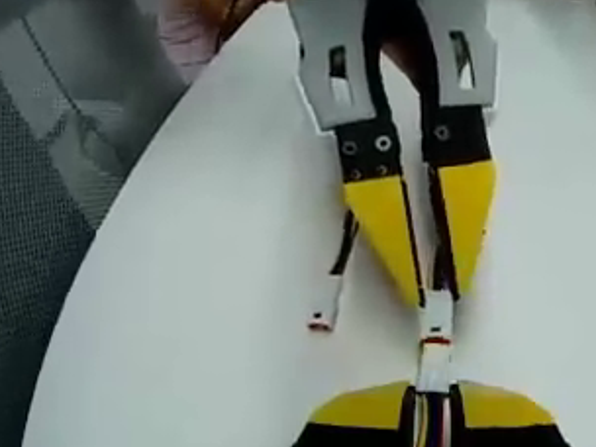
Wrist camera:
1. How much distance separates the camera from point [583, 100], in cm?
Approximately 25.9 cm.
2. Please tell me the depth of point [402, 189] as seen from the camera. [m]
Approximately 0.140 m.
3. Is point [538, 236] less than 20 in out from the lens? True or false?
True.
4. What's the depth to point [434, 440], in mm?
Approximately 114 mm.
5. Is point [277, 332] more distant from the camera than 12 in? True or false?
False.
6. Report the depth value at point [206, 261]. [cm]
Approximately 22.0 cm.
